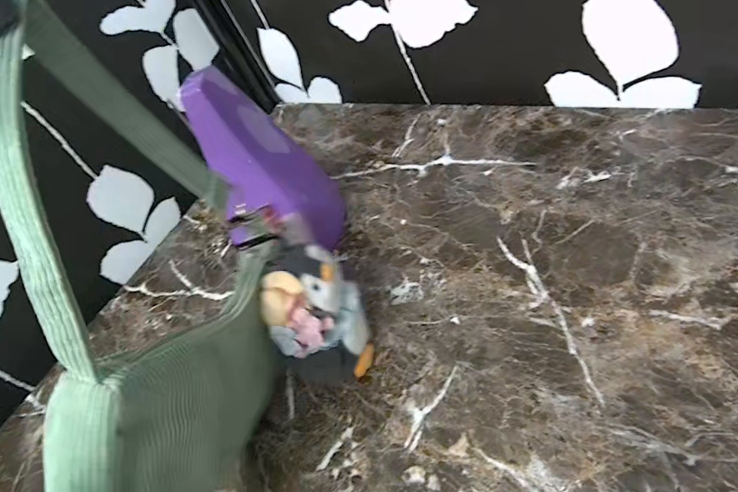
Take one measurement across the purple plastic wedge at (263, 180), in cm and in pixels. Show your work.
True size ≈ 19.7 cm
Edge pixels: (181, 101), (334, 248)
Size in pixels = √((334 − 181)² + (248 − 101)²) = 212 px
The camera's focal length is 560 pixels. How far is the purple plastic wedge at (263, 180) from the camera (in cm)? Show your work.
Depth = focal length × true size ÷ size in pixels = 560 × 19.7 ÷ 212 = 52.0 cm
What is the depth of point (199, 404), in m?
0.339
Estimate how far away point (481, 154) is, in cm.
57.2
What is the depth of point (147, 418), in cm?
29.4
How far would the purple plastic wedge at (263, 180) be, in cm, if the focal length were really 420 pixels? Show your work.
Depth = focal length × true size ÷ size in pixels = 420 × 19.7 ÷ 212 = 39.0 cm
